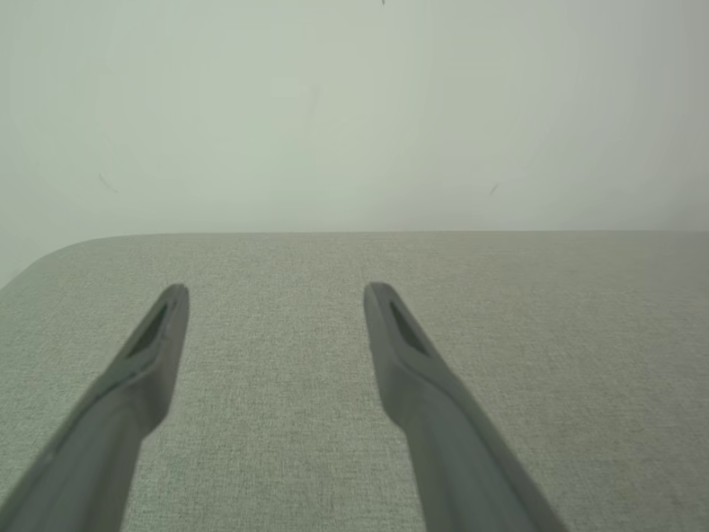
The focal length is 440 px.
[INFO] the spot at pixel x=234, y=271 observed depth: 41.3cm.
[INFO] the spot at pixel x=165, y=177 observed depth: 63.5cm.
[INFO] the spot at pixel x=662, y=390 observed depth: 31.4cm.
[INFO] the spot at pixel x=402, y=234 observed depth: 51.7cm.
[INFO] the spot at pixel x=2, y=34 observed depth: 52.0cm.
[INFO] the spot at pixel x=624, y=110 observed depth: 68.2cm.
